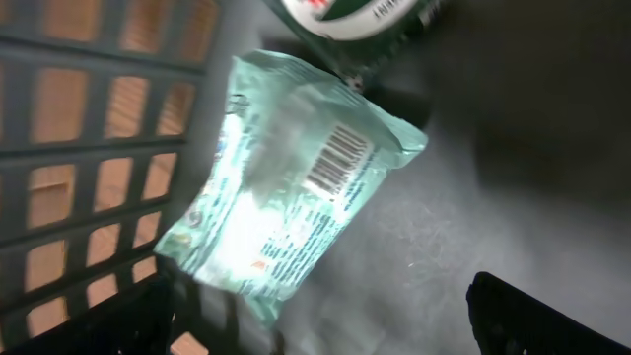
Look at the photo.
How far is the green packet at column 312, row 146 displaced vertically from the end effector's aim, in the end effector frame? Roughly is fine.
Answer:
3 centimeters up
Ignoring left-right and up-down, how far ahead of the fingers along the approach axis is the green packet at column 312, row 146? Roughly is fine.
Answer:
around 4 centimeters
